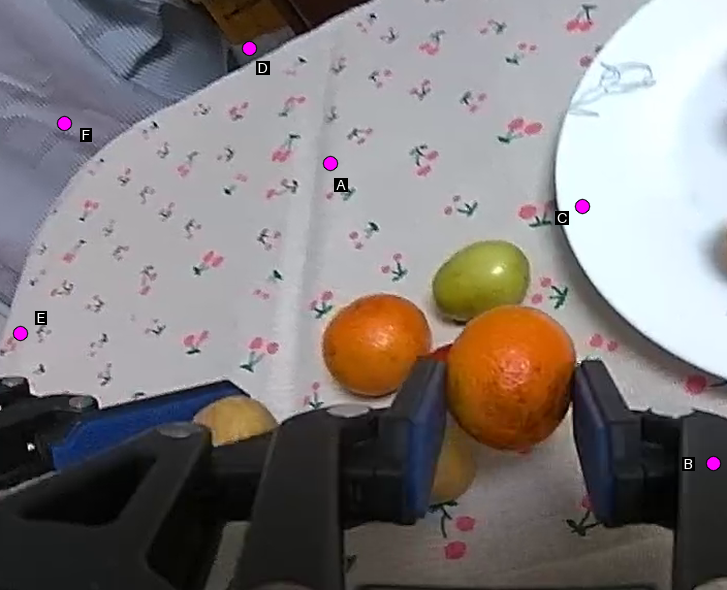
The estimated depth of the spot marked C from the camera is 9.1 inches.
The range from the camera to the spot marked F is 26.2 inches.
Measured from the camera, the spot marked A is 13.4 inches away.
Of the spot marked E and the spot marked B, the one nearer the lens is the spot marked B.
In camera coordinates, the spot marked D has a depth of 27.0 inches.
